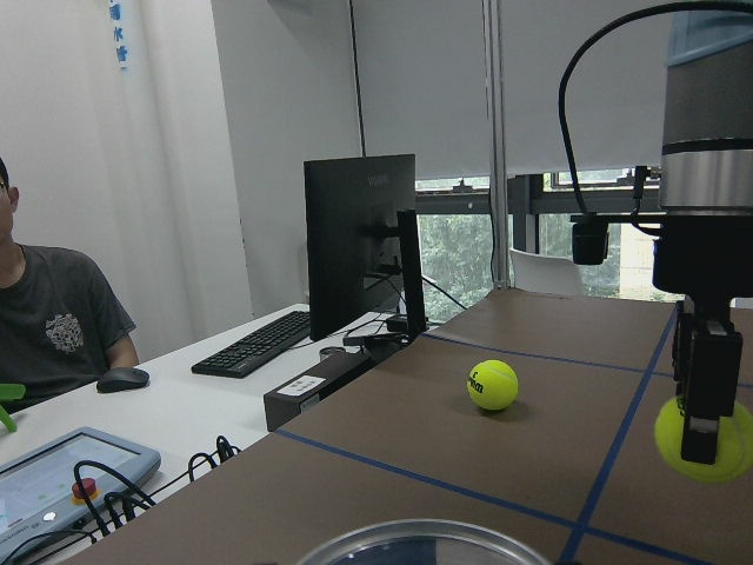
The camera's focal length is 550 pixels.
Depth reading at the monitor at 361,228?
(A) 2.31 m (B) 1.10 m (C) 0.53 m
B
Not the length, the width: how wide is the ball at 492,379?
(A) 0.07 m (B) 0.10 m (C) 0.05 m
A
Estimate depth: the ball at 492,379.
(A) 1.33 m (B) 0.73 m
B
